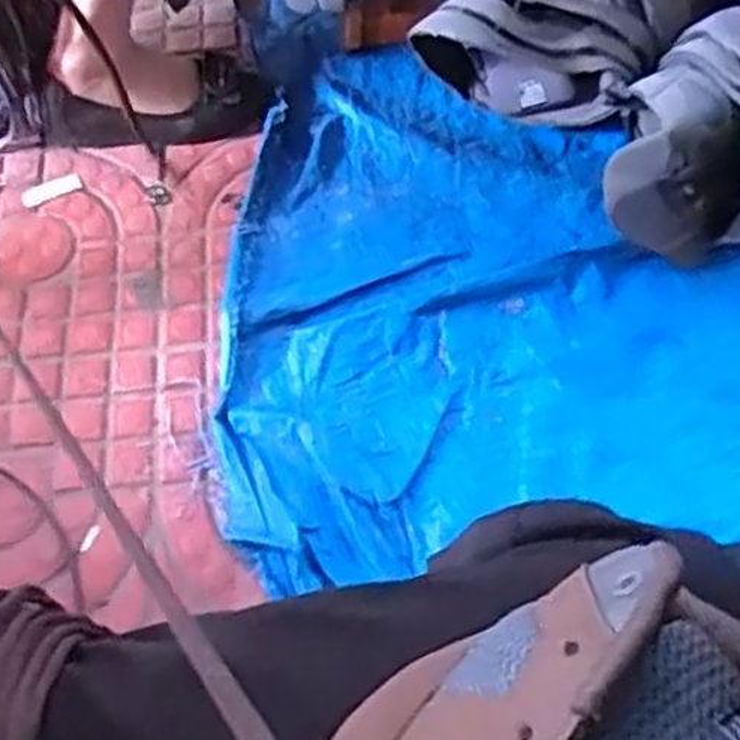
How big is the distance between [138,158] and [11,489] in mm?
349

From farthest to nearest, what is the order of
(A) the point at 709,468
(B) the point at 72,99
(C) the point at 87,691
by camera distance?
(B) the point at 72,99
(A) the point at 709,468
(C) the point at 87,691

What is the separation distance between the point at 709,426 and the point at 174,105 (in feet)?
1.859

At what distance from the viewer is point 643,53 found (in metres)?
0.874

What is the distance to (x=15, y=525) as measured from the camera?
78.8cm

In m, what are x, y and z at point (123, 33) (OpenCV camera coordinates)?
(-0.241, -0.329, 0.920)

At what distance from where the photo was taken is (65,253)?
0.891 meters

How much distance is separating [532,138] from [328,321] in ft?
0.973

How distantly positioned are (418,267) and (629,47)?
0.271m

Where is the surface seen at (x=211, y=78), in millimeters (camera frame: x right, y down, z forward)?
(-160, -294, 961)

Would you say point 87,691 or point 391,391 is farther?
point 391,391

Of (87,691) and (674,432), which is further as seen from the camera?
(674,432)

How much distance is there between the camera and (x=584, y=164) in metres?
0.961

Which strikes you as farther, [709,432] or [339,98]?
[339,98]

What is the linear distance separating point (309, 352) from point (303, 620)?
47.6 centimetres

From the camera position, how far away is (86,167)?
937 mm

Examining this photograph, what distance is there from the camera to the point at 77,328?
2.813 ft

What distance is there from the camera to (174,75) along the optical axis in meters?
0.955

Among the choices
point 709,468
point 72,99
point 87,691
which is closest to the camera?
point 87,691

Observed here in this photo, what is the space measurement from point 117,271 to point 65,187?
0.111 meters

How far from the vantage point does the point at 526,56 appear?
34.66 inches

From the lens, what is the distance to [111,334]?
85.6cm

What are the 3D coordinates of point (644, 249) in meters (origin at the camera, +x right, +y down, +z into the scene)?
(0.240, -0.110, 0.884)
